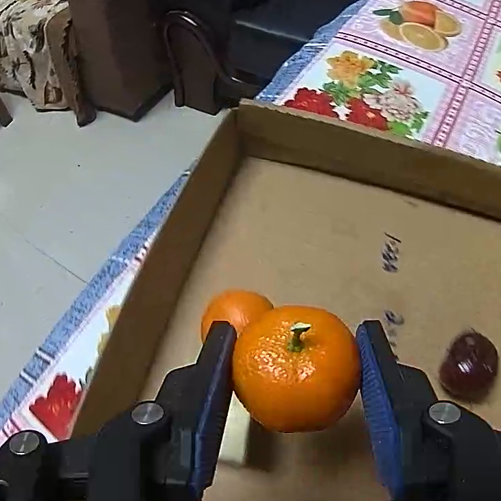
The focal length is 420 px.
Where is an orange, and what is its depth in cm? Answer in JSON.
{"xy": [294, 360], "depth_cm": 10.1}
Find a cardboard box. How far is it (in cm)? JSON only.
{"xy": [359, 224], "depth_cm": 23.3}
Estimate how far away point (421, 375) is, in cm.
9.5
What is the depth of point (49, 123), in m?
1.436
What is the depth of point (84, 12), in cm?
104.4
